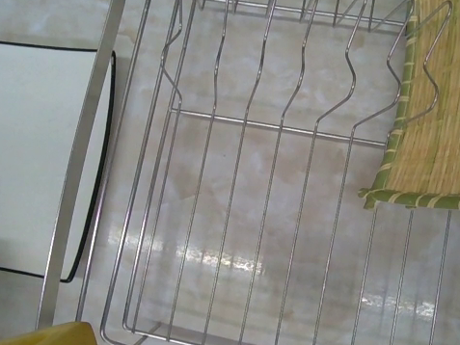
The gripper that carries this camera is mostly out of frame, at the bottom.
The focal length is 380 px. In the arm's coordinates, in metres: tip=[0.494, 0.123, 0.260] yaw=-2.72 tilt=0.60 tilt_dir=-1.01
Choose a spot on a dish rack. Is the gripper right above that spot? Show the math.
Dish rack: at (353, 299)
Where the gripper would land: (307, 278)
Error right in the image ~ 0.039 m
Error up in the image ~ -0.019 m
Image right, in the arm's axes = (cos(yaw), sin(yaw)) = (cos(-2.72), sin(-2.72)) = (-0.912, -0.409)
Image up, in the arm's axes = (-sin(yaw), cos(yaw)) = (0.409, -0.912)
Move = error right * image right + error up * image up = 0.039 * (-0.912, -0.409) + (-0.019) * (0.409, -0.912) = (-0.043, 0.001) m
Goal = tip + move = (0.494, 0.123) + (-0.043, 0.001) = (0.451, 0.124) m
Distance to move = sqrt((-0.043)**2 + 0.001**2) = 0.043 m
Lined up (within 0.02 m)? 0.043 >= 0.02, so no
